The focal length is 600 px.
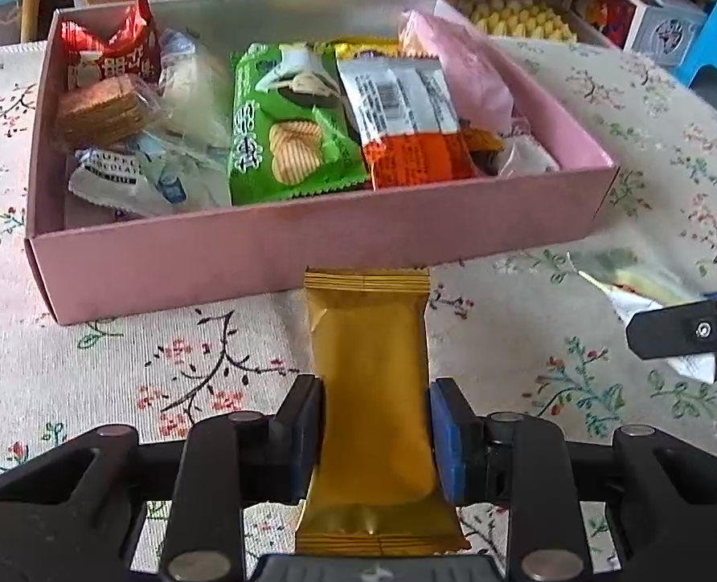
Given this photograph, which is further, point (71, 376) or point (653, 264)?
point (653, 264)

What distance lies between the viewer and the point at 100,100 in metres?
0.239

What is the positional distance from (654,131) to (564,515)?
0.392 metres

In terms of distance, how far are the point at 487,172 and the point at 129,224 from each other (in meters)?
0.174

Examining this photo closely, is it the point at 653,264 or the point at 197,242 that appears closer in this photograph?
the point at 197,242

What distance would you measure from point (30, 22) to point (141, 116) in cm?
96.6

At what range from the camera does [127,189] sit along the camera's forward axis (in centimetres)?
19.3

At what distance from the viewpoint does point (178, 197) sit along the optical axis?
0.743 feet

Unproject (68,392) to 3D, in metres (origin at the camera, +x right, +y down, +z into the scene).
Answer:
(-0.101, 0.037, 0.190)

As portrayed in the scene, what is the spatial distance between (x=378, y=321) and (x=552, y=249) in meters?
0.154

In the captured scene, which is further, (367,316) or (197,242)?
(197,242)

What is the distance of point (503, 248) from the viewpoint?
0.887ft

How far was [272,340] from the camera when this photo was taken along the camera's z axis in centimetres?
21.8

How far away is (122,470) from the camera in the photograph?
84mm

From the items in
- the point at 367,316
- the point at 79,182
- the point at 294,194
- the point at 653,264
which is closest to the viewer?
the point at 367,316

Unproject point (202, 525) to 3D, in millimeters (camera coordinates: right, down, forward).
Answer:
(-20, 30, 70)

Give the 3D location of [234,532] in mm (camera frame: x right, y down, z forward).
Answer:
(-15, 30, 69)

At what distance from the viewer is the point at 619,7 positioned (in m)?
1.266

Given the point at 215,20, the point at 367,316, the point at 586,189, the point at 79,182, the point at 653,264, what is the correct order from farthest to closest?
the point at 215,20
the point at 653,264
the point at 586,189
the point at 79,182
the point at 367,316

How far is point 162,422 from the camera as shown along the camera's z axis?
0.188 m

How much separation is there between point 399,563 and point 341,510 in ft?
0.209

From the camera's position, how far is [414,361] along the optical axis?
14.9 cm

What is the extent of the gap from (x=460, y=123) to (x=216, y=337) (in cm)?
14.9
